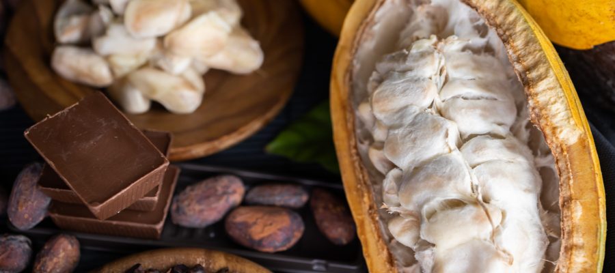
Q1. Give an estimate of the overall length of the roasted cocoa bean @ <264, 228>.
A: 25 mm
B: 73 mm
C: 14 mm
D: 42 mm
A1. A

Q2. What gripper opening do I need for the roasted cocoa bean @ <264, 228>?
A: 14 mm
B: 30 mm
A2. A

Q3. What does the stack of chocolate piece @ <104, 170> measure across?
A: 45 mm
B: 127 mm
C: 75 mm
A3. A

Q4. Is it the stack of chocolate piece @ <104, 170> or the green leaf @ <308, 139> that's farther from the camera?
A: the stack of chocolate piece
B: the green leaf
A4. B

